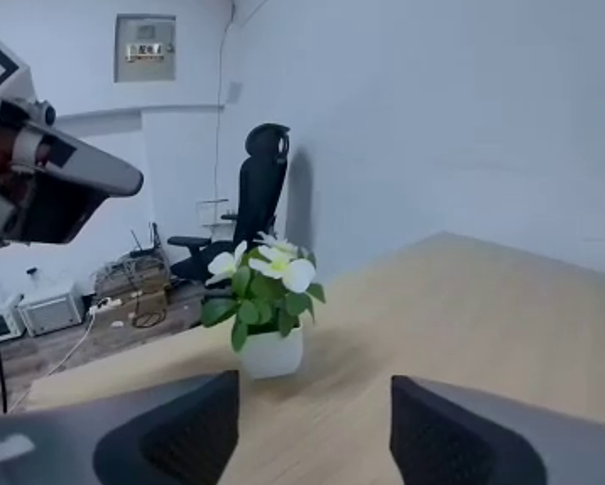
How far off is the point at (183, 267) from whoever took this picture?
1.30 m
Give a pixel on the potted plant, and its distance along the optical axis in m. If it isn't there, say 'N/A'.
(267, 303), 0.21 m
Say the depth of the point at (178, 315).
1.65 m
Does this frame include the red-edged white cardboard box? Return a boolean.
False
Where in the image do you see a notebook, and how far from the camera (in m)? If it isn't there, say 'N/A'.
N/A
